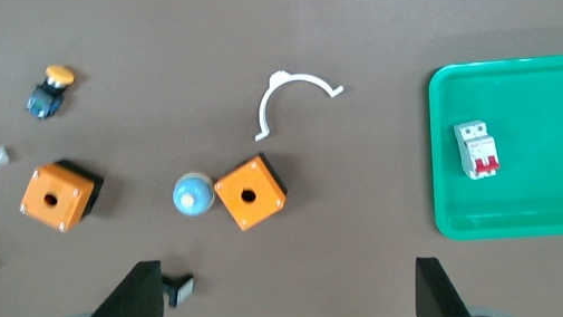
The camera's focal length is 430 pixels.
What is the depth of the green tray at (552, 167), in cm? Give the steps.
True span ≈ 26.3 cm
Opposite edges: (546, 58), (556, 234)
Span in pixels = √((556 - 546)² + (234 - 58)²) = 176 px
Depth = focal length × true span / span in pixels = 430 × 26.3 / 176 = 64.3 cm
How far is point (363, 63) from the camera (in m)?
0.641
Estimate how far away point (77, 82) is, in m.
0.668
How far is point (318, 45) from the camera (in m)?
0.640
